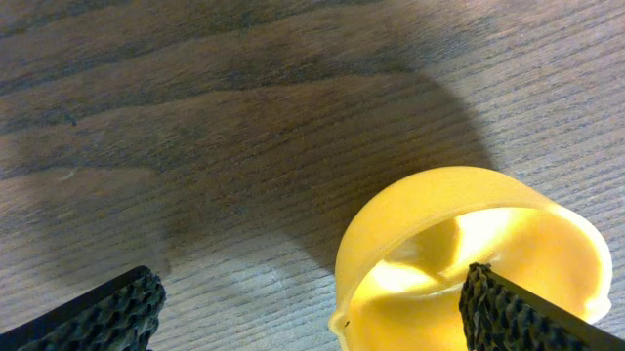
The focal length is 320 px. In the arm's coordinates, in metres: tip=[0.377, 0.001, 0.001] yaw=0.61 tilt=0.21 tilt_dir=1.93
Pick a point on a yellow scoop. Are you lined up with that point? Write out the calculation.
Yellow scoop: at (469, 248)
Spot straight below the gripper: (311, 269)
Error right in the picture: about 0.051 m
Error up in the picture: about 0.010 m
Picture right, in the arm's axes = (cos(yaw), sin(yaw)) = (cos(0.61), sin(0.61)) = (0.820, 0.573)
Picture up, in the arm's axes = (-sin(yaw), cos(yaw)) = (-0.573, 0.820)
Move = error right * picture right + error up * picture up = 0.051 * (0.820, 0.573) + 0.010 * (-0.573, 0.820) = (0.036, 0.037) m
Target = tip + move = (0.377, 0.001) + (0.036, 0.037) = (0.413, 0.038) m
Length of the move = sqrt(0.036^2 + 0.037^2) = 0.052 m
Lined up (within 0.02 m)? 0.052 >= 0.02, so no
